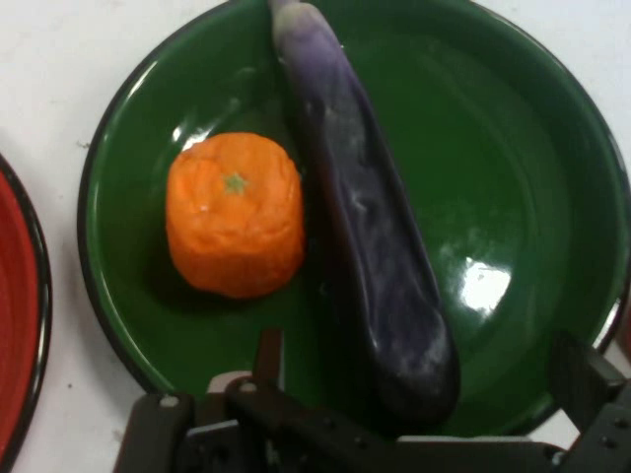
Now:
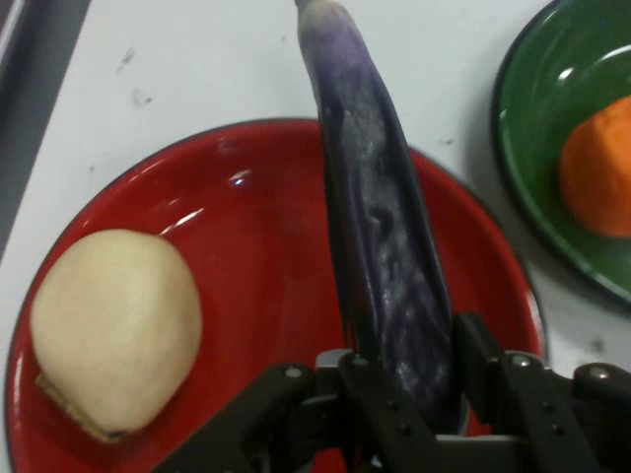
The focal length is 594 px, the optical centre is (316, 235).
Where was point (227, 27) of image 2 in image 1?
out of view
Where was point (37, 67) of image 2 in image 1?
out of view
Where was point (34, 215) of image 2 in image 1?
out of view
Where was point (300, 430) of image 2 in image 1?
moved
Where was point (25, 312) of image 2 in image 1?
out of view
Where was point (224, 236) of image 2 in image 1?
out of view
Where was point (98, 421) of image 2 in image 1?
out of view
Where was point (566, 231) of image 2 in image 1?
[151, 278]
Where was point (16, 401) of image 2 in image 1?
out of view
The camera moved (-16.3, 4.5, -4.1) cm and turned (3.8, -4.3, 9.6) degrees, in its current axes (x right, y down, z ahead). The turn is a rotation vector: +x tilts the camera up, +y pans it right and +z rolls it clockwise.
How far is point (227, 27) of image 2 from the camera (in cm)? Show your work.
Same point in image 1: out of view, so can't triangulate
Depth ≈ 38.9 cm
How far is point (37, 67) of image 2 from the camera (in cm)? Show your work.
Same point in image 1: out of view, so can't triangulate
Depth ≈ 40.1 cm
